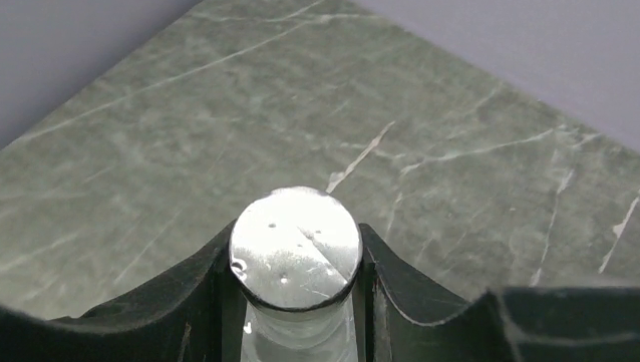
Distance of point (x=578, y=151) from the lens? A rough figure will do.
Answer: 42 cm.
Tell me how far it is between point (x=447, y=97) and point (x=582, y=20). A rough figure will do.
Answer: 13 cm.
At what distance from the camera does point (x=15, y=15) appear? A rough figure will do.
Answer: 39 cm.
What is the depth value of point (x=582, y=20)? A rough figure will do.
Answer: 38 cm.
Does the camera see point (x=2, y=191) at a greater distance than point (x=149, y=69)? Return a boolean.
Answer: False
